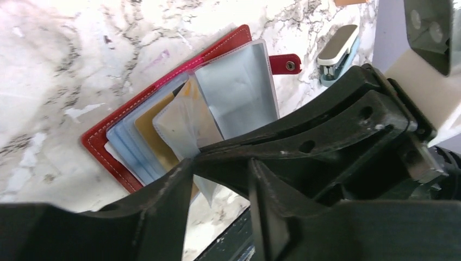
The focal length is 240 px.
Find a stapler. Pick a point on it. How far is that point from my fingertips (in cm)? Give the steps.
Where the fingertips would meet: pixel (221, 163), depth ≈ 14.9 cm
Stapler: pixel (335, 58), depth ≈ 32.6 cm
Ahead = object depth − fingertip depth = 32.6 − 14.9 = 17.7 cm
Right of the fingertips ≈ 14.9 cm
Down from the fingertips ≈ -12.3 cm
Total distance = √(ahead² + right² + down²) = √(17.7² + 14.9² + (-12.3)²) = 26.2 cm
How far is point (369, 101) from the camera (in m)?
0.114
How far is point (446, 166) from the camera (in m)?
0.136
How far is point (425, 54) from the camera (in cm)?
12.3
